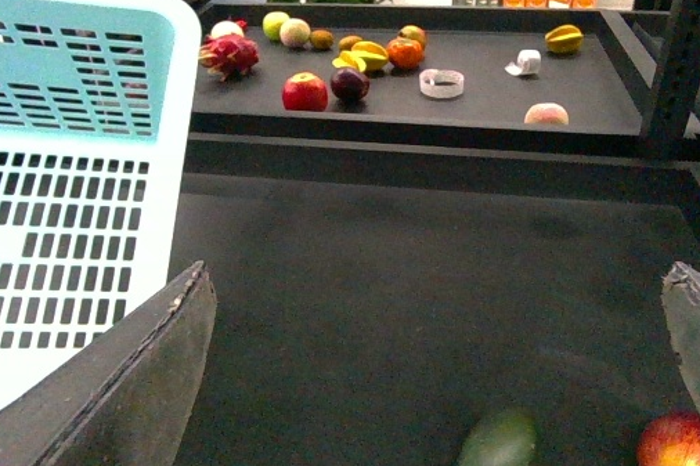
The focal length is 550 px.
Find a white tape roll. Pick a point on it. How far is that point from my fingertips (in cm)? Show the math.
Where the fingertips would meet: at (424, 275), depth ≈ 10.0 cm
White tape roll: at (441, 83), depth ≈ 120.9 cm
Ahead = object depth - fingertip depth = 120.9 - 10.0 = 110.9 cm
Right of the fingertips ≈ 12.6 cm
Down from the fingertips ≈ -17.2 cm
Total distance = sqrt(ahead^2 + right^2 + down^2) = sqrt(110.9^2 + 12.6^2 + (-17.2)^2) = 112.9 cm
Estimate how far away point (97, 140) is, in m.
0.480
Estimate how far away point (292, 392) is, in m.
0.573
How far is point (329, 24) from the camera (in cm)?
160.0
